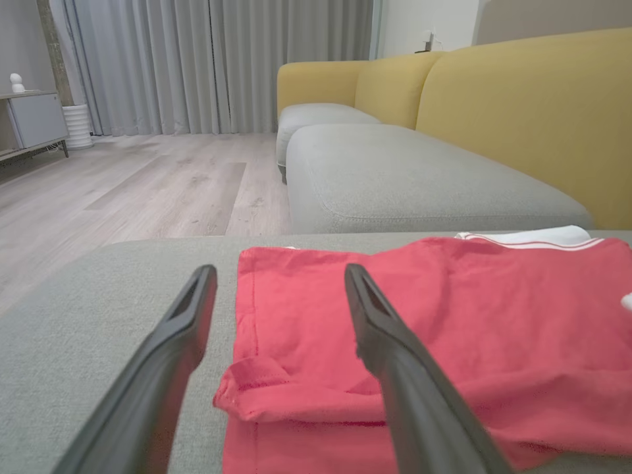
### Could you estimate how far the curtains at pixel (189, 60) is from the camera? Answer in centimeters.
311.6 cm

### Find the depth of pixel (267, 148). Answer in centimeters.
277.0 cm

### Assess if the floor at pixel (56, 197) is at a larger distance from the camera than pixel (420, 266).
Yes

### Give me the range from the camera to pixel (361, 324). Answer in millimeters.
90 mm

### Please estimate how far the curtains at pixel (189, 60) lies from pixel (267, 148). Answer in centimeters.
134.6 cm

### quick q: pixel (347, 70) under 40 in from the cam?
No

